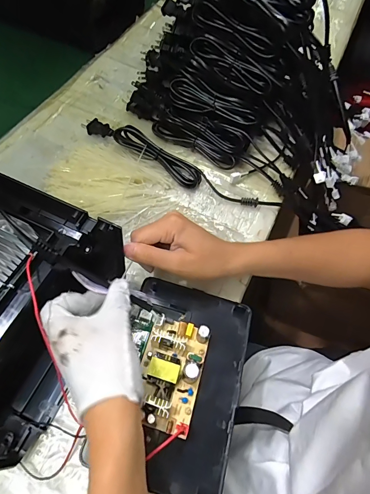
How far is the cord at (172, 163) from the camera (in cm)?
47.9
